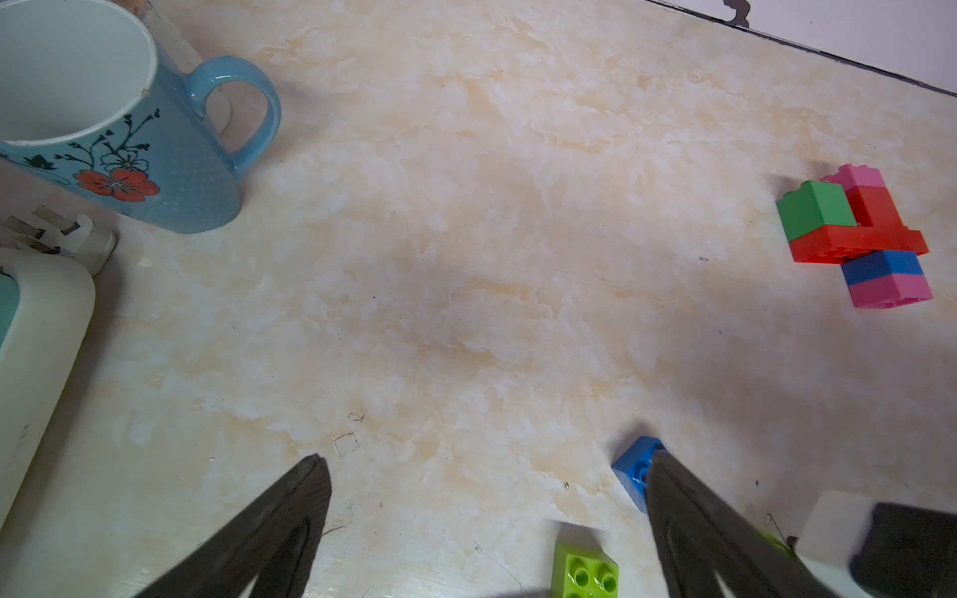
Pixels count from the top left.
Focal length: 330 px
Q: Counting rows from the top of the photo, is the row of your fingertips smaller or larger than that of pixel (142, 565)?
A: smaller
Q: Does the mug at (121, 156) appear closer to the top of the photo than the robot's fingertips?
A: yes
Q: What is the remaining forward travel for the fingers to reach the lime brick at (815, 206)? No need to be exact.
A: 22 centimetres
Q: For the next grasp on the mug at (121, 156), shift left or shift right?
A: left
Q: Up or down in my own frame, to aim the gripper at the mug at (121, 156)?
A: up
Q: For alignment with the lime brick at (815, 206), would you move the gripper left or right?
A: right
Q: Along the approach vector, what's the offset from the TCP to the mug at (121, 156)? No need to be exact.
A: 10 centimetres
